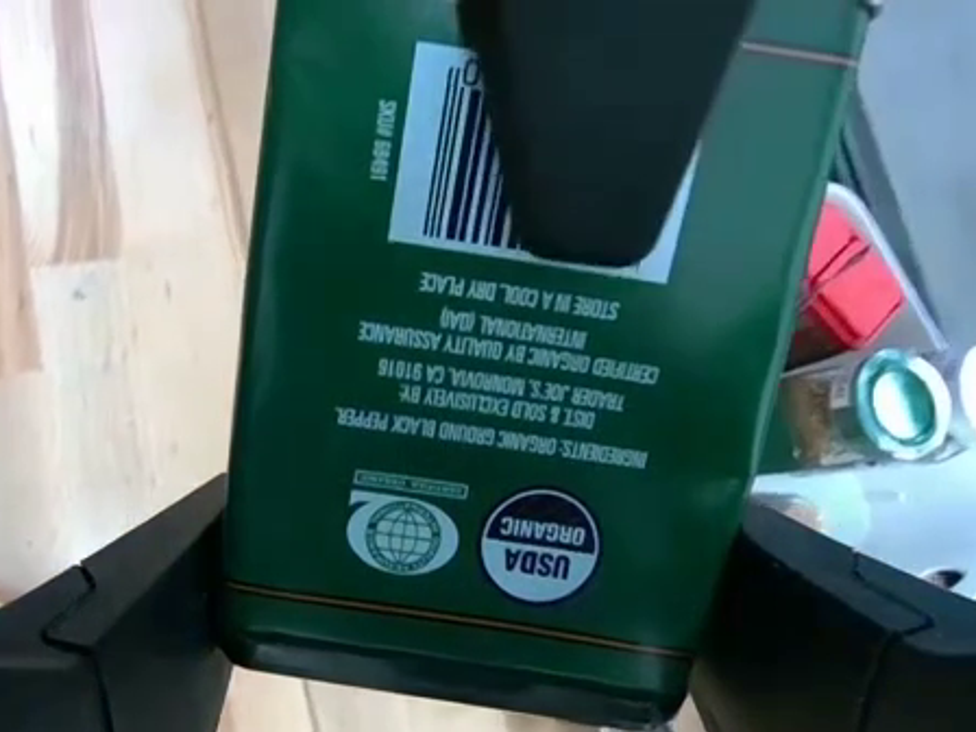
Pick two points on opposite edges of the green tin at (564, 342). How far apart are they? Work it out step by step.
Actual size: about 5.6 cm
Edges: (244, 307), (779, 367)
Apparent size = sqrt((779 - 244)^2 + (367 - 307)^2) = 538 px
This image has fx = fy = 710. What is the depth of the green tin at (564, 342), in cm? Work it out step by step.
Depth = focal length * actual size / apparent size = 710 * 5.6 / 538 = 7.4 cm
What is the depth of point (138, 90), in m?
0.354
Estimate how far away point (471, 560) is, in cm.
7.9
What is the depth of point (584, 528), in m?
0.077
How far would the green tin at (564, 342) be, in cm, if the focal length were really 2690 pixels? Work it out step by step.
Depth = focal length * actual size / apparent size = 2690 * 5.6 / 538 = 28.0 cm
